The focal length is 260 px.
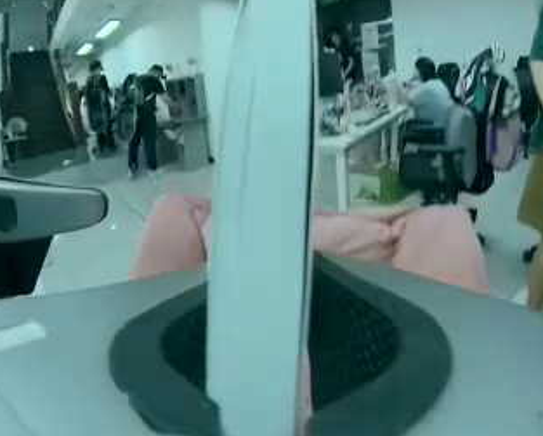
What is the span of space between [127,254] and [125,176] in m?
1.90

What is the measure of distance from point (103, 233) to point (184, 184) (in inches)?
43.23

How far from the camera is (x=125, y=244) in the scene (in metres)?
2.11

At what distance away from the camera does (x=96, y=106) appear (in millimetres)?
3300

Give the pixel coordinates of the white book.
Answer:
[266,193]

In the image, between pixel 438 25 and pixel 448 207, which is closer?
pixel 448 207

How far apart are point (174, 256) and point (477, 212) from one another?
7.118 ft

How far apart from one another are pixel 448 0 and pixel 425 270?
4.13 m

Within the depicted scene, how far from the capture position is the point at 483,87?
974mm

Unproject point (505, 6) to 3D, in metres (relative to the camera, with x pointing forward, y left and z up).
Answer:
(1.914, -3.165, 2.501)

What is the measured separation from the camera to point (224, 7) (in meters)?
2.67

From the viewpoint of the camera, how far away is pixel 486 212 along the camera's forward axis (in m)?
1.73

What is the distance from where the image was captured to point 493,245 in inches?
57.62

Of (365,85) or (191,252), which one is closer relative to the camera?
(191,252)

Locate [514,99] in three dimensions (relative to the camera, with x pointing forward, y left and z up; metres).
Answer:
(0.948, -1.268, 0.504)

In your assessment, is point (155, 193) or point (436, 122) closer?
point (436, 122)

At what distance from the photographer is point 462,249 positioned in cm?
35.5

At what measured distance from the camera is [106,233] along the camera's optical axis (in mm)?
2247
